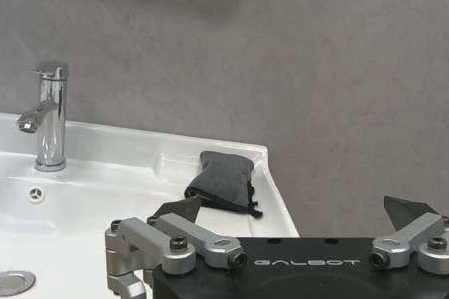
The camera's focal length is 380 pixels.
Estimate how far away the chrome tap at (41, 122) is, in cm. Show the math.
Physical size ≈ 19.0 cm
Endpoints: (40, 170), (44, 62)
Apparent size = sqrt((44 - 40)^2 + (170 - 62)^2) = 108 px
Distance from the camera = focal length * physical size / apparent size = 380 * 19.0 / 108 = 66.9 cm
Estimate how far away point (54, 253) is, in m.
0.568
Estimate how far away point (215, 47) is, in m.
0.754
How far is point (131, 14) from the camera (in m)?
0.709
